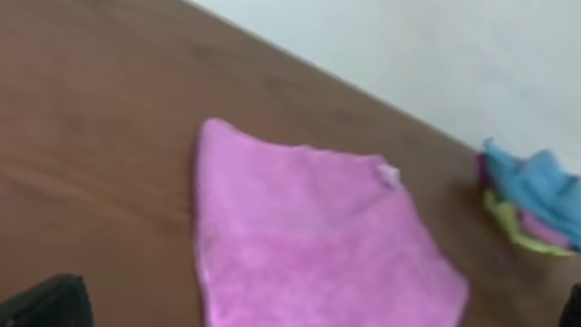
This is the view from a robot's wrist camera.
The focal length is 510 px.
What's the depth to the surface at column 483, row 187? Reply in plain English.
Answer: Looks like 78.4 cm.
Find the real distance, not the image one, between the surface at column 419, row 87 and the surface at column 431, row 79. Reply in plain English.
Answer: My estimate is 2.4 cm.
camera to the surface at column 419, row 147 distance pls
Reply in plain English.
Answer: It's about 74.9 cm away.
between the surface at column 314, row 202 and the surface at column 419, row 87 which is further from camera
Reply in plain English.
Answer: The surface at column 419, row 87, it's more distant.
